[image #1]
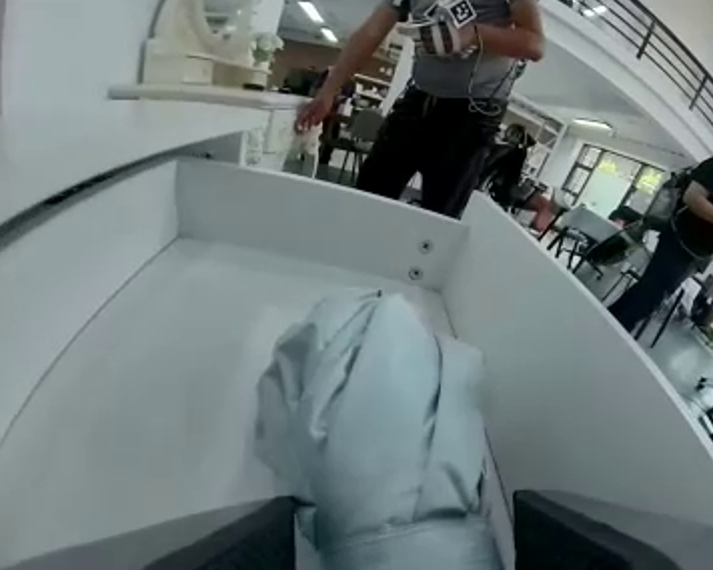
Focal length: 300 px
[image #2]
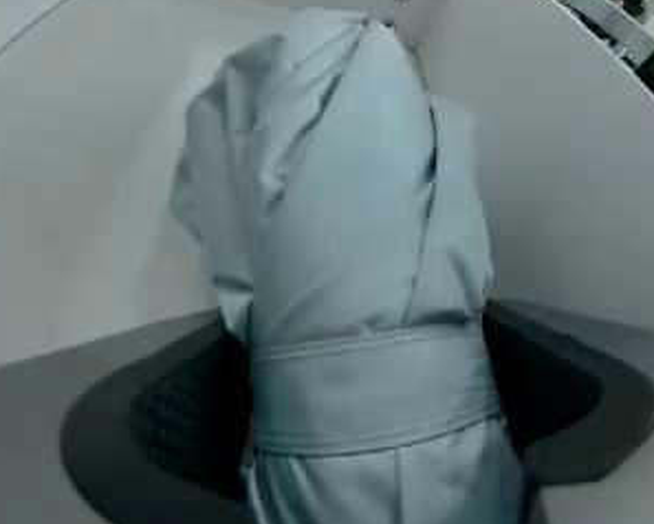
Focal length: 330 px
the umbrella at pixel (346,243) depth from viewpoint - 8.7 cm.
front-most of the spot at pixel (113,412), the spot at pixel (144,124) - The spot at pixel (113,412).
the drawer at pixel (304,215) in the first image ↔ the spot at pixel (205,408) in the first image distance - 20.1 cm.
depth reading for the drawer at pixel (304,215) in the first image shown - 30.1 cm.
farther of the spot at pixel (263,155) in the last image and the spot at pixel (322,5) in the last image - The spot at pixel (322,5) in the last image.
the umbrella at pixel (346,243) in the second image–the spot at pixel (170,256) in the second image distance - 7.8 cm.
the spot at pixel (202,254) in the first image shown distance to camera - 28.7 cm.
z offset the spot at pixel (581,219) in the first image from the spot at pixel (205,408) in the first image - 209.5 cm.
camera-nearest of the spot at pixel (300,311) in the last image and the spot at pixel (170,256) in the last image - The spot at pixel (300,311) in the last image.
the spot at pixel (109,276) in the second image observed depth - 11.9 cm.
